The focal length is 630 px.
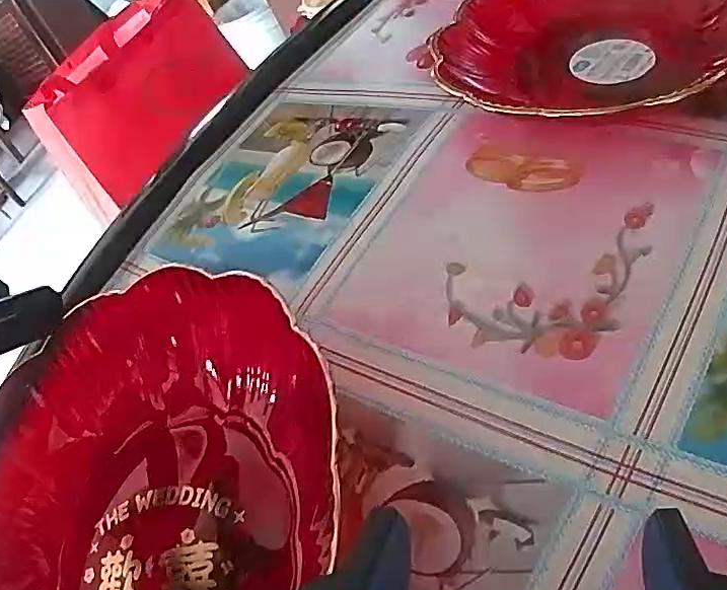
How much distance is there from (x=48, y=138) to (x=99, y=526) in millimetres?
553

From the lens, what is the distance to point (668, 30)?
0.905ft

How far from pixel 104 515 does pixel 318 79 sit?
0.916ft

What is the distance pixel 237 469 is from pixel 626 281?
0.498ft

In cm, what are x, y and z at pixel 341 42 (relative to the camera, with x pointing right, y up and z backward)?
(-2.3, 17.4, -41.0)

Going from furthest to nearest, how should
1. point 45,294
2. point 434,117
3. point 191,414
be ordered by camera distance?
point 434,117
point 191,414
point 45,294

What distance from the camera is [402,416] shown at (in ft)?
0.676

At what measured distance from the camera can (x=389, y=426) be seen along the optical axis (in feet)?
0.675

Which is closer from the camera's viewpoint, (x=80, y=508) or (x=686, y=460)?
(x=686, y=460)

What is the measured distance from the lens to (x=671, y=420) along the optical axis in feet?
0.538

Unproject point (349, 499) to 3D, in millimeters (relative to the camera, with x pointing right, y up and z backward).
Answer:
(-6, -65, -196)

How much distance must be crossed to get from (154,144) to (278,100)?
1.019ft

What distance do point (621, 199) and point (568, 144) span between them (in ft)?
0.138

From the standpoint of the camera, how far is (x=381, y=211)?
0.274 meters

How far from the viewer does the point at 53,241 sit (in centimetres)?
217.9

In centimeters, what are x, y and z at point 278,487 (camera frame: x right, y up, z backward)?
(-3.1, -6.3, -20.4)

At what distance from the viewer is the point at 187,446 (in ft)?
0.767

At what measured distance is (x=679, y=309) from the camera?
7.27 inches

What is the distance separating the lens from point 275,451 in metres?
0.205

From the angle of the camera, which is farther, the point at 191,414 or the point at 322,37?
the point at 322,37

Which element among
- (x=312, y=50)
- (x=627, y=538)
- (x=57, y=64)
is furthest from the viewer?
(x=57, y=64)

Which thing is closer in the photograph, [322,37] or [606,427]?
[606,427]

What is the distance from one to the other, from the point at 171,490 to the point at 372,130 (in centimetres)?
19.8
